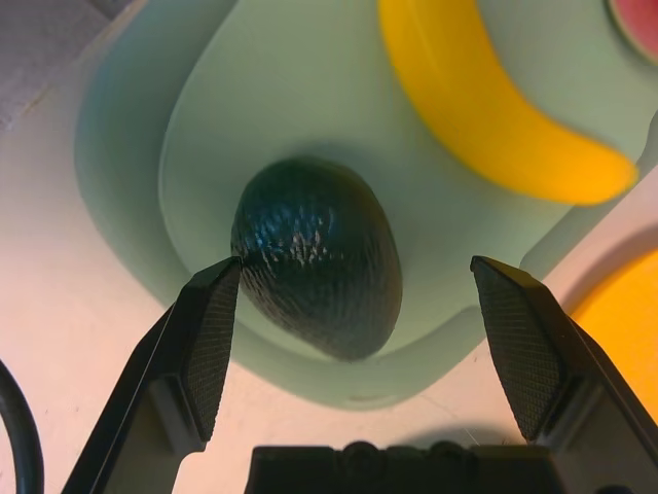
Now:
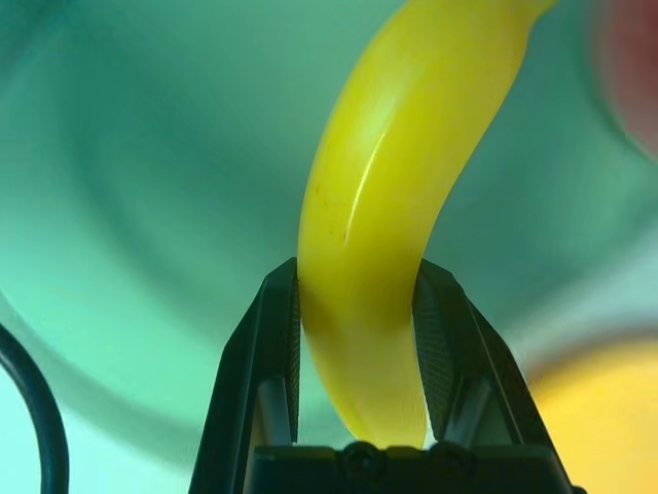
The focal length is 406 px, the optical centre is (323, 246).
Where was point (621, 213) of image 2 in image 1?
[645, 134]
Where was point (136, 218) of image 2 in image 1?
hidden
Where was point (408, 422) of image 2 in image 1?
hidden
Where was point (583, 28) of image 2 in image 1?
out of view
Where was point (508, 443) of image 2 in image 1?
on the gripper
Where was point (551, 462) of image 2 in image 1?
on the gripper
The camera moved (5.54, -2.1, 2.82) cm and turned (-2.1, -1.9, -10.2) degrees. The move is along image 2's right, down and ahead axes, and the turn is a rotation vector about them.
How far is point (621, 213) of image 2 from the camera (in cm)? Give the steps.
Match in image 1: (645, 134)
Lens distortion: small
Without the rotation = (645, 134) rotated by (2.1, 1.9, 10.2) degrees = (687, 177)
Disparity in x = 687 - 621 = 66 px
Pixels from centre = 687 - 323 = 364 px
Depth = (focal length * move right - pixels from centre * move ahead) / disparity = (406 * 5.54 - 364 * 2.82) / 66 = (2249.24 - 1026.48) / 66 = 1222.76 / 66 = 18.5 cm
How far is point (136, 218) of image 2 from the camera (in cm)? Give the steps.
Match in image 1: hidden, so can't triangulate
Depth by eye ≈ 15.0 cm
